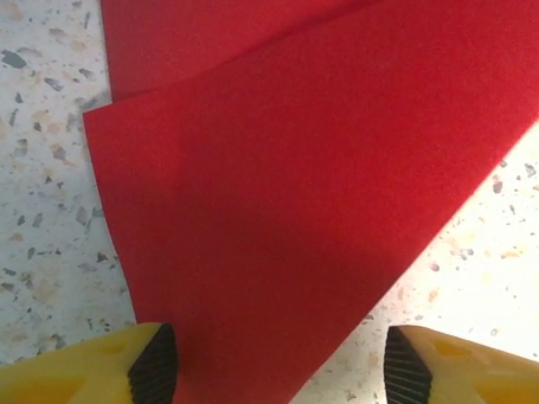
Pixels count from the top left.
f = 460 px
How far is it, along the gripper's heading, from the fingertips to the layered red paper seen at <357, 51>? ~38 millimetres
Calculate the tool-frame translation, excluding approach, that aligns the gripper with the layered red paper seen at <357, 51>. right by 17 millimetres, up by 51 millimetres
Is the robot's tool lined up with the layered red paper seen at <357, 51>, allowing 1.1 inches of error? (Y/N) N
